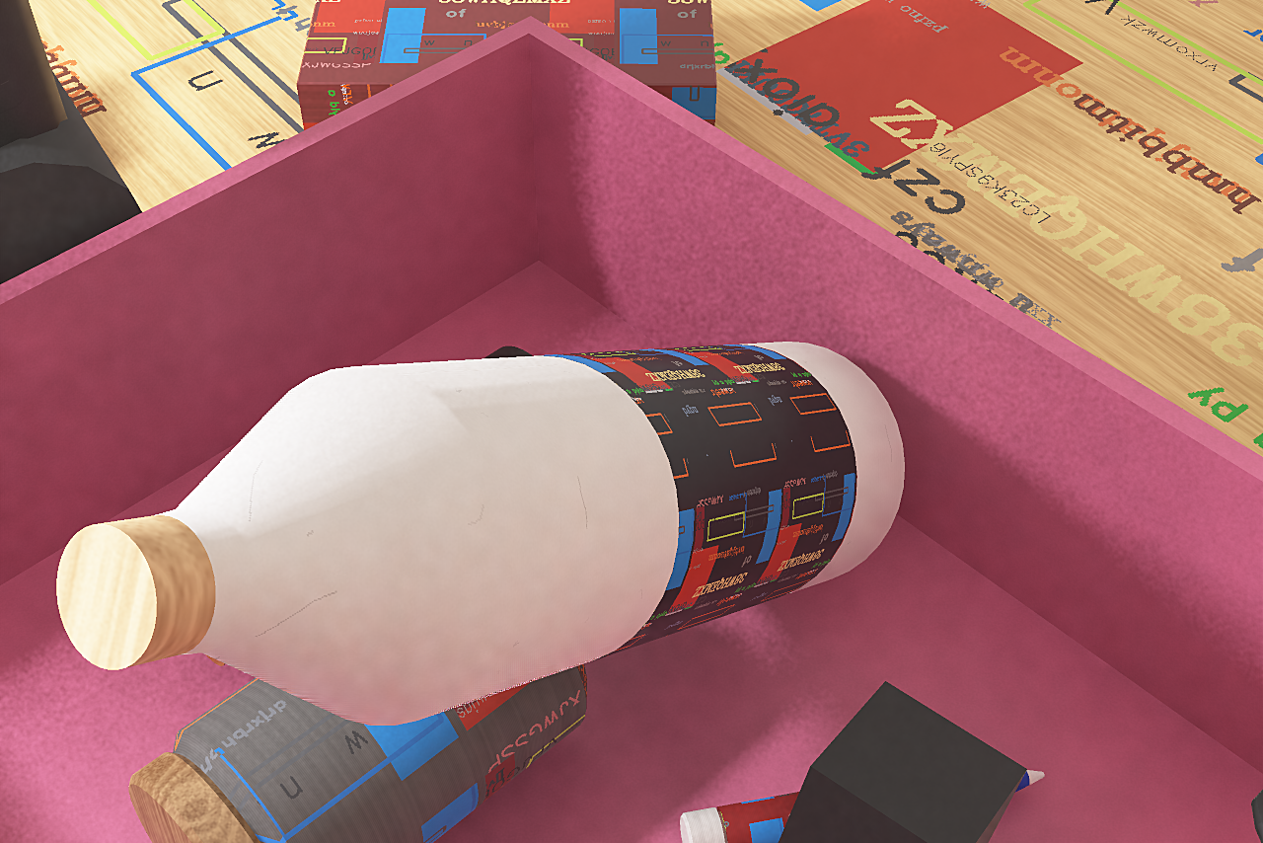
**Question:** The bottle at column 495, row 521 or the surface at column 1054, row 483: which one is farther away from the camera?
A) the surface at column 1054, row 483
B) the bottle at column 495, row 521
**Answer:** A)

**Question:** I need to know which of the surface at column 531, row 749 and the surface at column 270, row 284 is farther from the camera.
A) the surface at column 270, row 284
B) the surface at column 531, row 749
**Answer:** A)

**Question:** How far does the surface at column 1217, row 822 lie from the point of view of this shot?
A) 10.1 inches
B) 21.5 inches
C) 45.6 inches
**Answer:** B)

**Question:** From where this photo was taken, how far away is the surface at column 513, row 801?
A) 10.1 inches
B) 21.7 inches
**Answer:** B)

**Question:** The surface at column 785, row 772 is how far from the camera?
A) 22.0 inches
B) 45.0 inches
C) 188.3 inches
D) 92.0 inches
**Answer:** A)

**Question:** Quick check: how far is the surface at column 513, row 801 from the bottle at column 495, row 521?
A) 16.4 inches
B) 7.8 inches
**Answer:** B)

**Question:** How far away does the surface at column 904, row 231 sit from the point where this was shot?
A) 46.6 inches
B) 29.9 inches
**Answer:** B)

